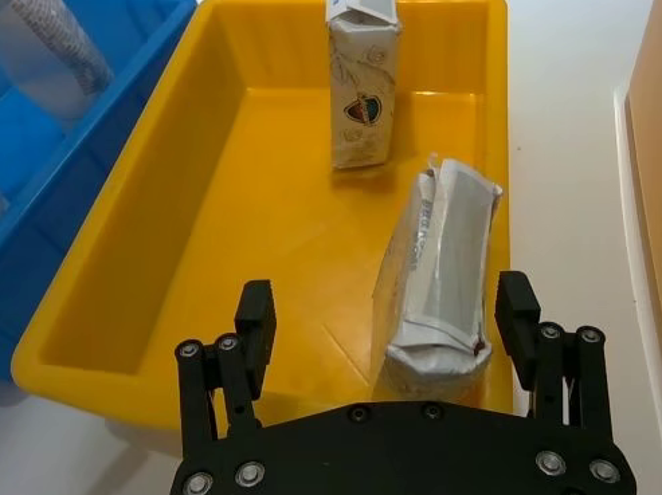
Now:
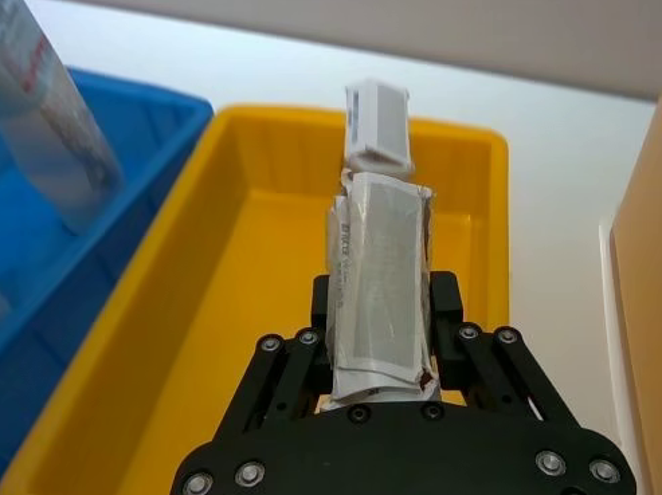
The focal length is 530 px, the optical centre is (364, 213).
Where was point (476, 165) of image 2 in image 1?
[474, 33]
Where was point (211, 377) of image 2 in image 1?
[218, 266]
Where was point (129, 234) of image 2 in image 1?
[122, 131]
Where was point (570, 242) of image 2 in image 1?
[581, 112]
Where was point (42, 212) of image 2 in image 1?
[43, 127]
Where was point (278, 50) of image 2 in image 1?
out of view
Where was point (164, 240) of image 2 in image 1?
[154, 130]
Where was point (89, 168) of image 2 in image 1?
[76, 71]
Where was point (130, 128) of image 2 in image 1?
[118, 32]
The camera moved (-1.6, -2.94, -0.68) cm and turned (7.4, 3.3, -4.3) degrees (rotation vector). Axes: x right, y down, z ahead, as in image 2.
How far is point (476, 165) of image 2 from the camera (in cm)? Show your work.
Match in image 1: (474, 33)
Lens distortion: small
Corrected for the turn = (474, 33) rotated by (-7.4, -3.3, 4.3) degrees = (449, 115)
Parallax in y = 115 - 165 = -50 px
Pixels from centre = 115 - 213 = -98 px
Depth = (focal length * move down - pixels from centre * move ahead) / parallax = (530 * (-2.94) - (-98) * (-0.68)) / (-50) = (-1558.2 - 66.64) / (-50) = -1624.84 / (-50) = 32.5 cm
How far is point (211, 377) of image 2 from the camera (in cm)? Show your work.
Match in image 1: (218, 266)
Lens distortion: small
Corrected for the turn = (218, 266) rotated by (-7.4, -3.3, 4.3) degrees = (175, 325)
Parallax in y = 325 - 377 = -52 px
Pixels from centre = 325 - 213 = 112 px
Depth = (focal length * move down - pixels from centre * move ahead) / parallax = (530 * (-2.94) - 112 * (-0.68)) / (-52) = (-1558.2 - (-76.16)) / (-52) = -1482.04 / (-52) = 28.5 cm
